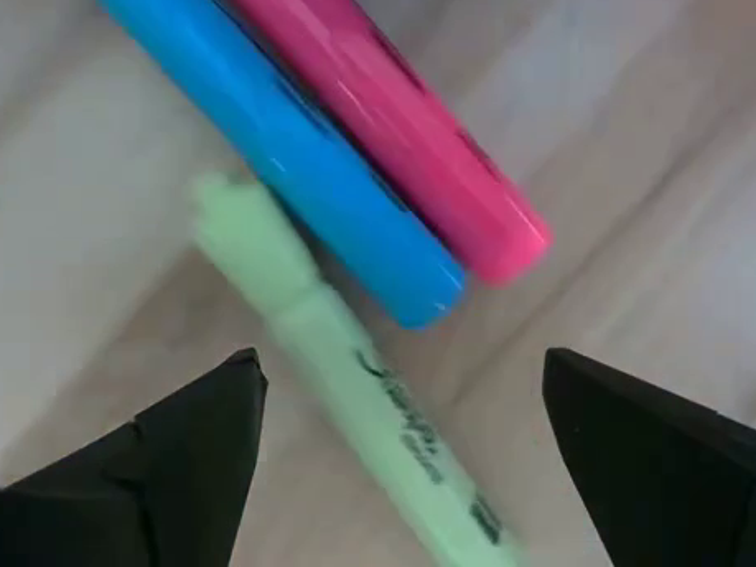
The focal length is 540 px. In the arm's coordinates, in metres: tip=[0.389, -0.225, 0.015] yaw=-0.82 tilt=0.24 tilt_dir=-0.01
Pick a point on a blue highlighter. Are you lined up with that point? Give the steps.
Blue highlighter: at (272, 147)
Going straight down, the gripper lands at: (390, 356)
Gap right in the image ~ -0.024 m
Gap up in the image ~ 0.044 m
Image right, in the arm's axes = (cos(yaw), sin(yaw)) = (cos(-0.82), sin(-0.82)) = (0.682, -0.731)
Image up, in the arm's axes = (-sin(yaw), cos(yaw)) = (0.731, 0.682)
Move = gap right * image right + gap up * image up = -0.024 * (0.682, -0.731) + 0.044 * (0.731, 0.682) = (0.016, 0.048) m
Target = tip + move = (0.389, -0.225) + (0.016, 0.048) = (0.405, -0.177) m
Length of the move = sqrt(0.016**2 + 0.048**2) = 0.051 m
Lined up (within 0.02 m)? 0.051 >= 0.02, so no
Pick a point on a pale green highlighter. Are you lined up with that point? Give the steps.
Pale green highlighter: at (346, 384)
Going straight down, the gripper lands at: (390, 356)
Gap right in the image ~ -0.010 m
Gap up in the image ~ -0.005 m
Image right, in the arm's axes = (cos(yaw), sin(yaw)) = (cos(-0.82), sin(-0.82)) = (0.682, -0.731)
Image up, in the arm's axes = (-sin(yaw), cos(yaw)) = (0.731, 0.682)
Move = gap right * image right + gap up * image up = -0.010 * (0.682, -0.731) + (-0.005) * (0.731, 0.682) = (-0.010, 0.004) m
Target = tip + move = (0.389, -0.225) + (-0.010, 0.004) = (0.379, -0.221) m
Length of the move = sqrt((-0.010)**2 + 0.004**2) = 0.011 m
Lined up (within 0.02 m)? 0.011 < 0.02, so yes
